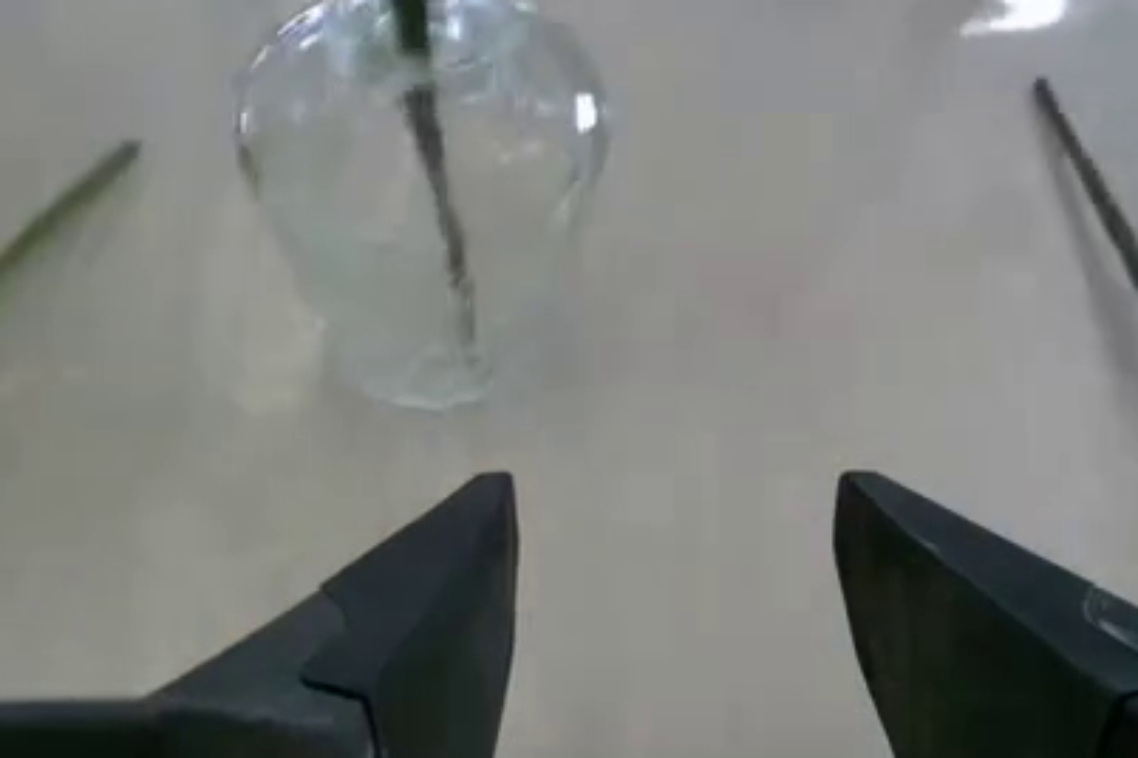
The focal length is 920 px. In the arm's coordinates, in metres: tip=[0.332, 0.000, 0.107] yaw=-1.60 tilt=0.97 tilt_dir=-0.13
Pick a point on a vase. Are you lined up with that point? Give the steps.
Vase: at (420, 179)
Spot straight below the gripper: (571, 737)
Offset right in the picture ≈ -0.039 m
Offset up in the picture ≈ 0.073 m
Picture right, in the arm's axes = (cos(yaw), sin(yaw)) = (cos(-1.60), sin(-1.60)) = (-0.029, -1.000)
Picture up, in the arm's axes = (-sin(yaw), cos(yaw)) = (1.000, -0.029)
Move = offset right × picture right + offset up × picture up = -0.039 × (-0.029, -1.000) + 0.073 × (1.000, -0.029) = (0.074, 0.037) m
New position = tip + move = (0.332, 0.000) + (0.074, 0.037) = (0.406, 0.037) m
Length of the move = √(0.074² + 0.037²) = 0.083 m
Lined up (within 0.02 m)? 0.083 ≥ 0.02, so no
